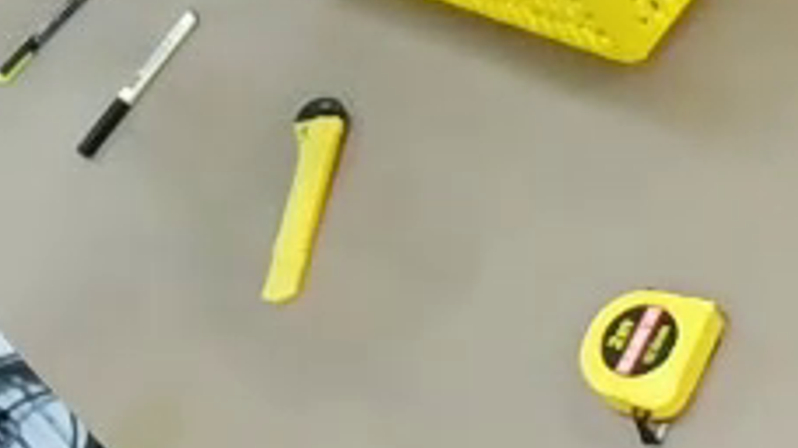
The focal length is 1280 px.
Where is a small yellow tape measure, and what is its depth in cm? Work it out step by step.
Pixel: (649, 344)
Opposite edges: (620, 407), (671, 296)
Apparent size = sqrt((671 - 620)**2 + (407 - 296)**2) = 122 px
Actual size ~ 5.8 cm
Distance = focal length * actual size / apparent size = 1280 * 5.8 / 122 = 60.9 cm
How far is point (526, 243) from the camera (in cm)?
72.5
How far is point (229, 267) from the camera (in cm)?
83.8
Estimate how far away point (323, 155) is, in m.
0.797
